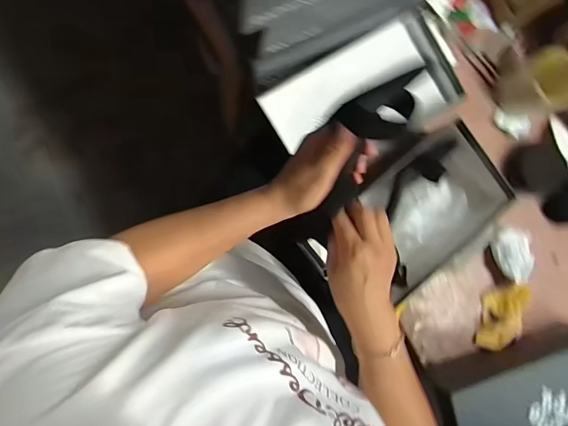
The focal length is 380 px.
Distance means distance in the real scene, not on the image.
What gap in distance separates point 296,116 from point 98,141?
24.40 inches

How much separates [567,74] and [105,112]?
93.9cm

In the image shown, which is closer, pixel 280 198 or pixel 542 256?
pixel 280 198

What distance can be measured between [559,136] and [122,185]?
37.23 inches

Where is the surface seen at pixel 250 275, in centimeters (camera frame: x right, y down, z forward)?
(-4.6, 8.4, 51.3)

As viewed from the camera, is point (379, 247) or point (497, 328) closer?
point (379, 247)

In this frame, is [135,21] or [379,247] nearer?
[379,247]

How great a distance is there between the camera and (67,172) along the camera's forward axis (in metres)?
1.208

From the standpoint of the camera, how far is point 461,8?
2.183 feet

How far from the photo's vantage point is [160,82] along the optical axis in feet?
2.869

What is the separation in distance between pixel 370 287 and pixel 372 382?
0.108 metres

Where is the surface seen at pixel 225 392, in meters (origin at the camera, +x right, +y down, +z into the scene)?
(-0.039, 0.119, 0.254)

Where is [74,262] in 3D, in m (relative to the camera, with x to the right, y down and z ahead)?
(-0.177, 0.041, 0.322)

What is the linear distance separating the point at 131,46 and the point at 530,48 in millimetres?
798

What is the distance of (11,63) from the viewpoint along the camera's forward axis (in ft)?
3.558

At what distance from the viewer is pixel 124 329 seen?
0.257m

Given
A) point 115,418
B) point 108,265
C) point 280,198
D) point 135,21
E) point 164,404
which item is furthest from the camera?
point 135,21

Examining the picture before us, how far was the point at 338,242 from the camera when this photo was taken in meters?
0.401

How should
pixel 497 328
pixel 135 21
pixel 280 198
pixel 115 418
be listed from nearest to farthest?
1. pixel 115 418
2. pixel 280 198
3. pixel 497 328
4. pixel 135 21

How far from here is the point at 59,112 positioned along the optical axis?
116.2 centimetres

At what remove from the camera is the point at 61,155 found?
1.195 metres

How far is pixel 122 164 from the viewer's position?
0.952 m

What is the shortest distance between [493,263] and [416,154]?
26.1 cm
